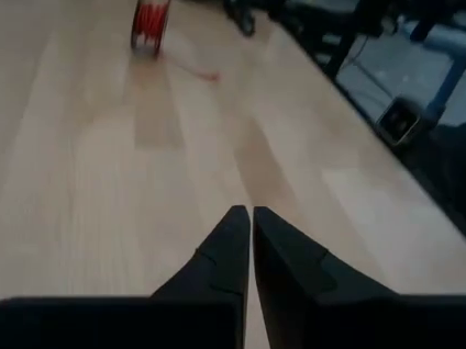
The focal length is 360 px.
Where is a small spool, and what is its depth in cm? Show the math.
Location: (148, 24)
Edge pixels: (133, 18), (166, 26)
Apparent size = sqrt((166 - 133)**2 + (26 - 18)**2) = 34 px
Physical size ~ 3.9 cm
Distance = focal length * physical size / apparent size = 360 * 3.9 / 34 = 41.3 cm
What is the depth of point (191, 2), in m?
0.631
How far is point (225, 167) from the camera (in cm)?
31.8
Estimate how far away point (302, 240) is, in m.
0.080
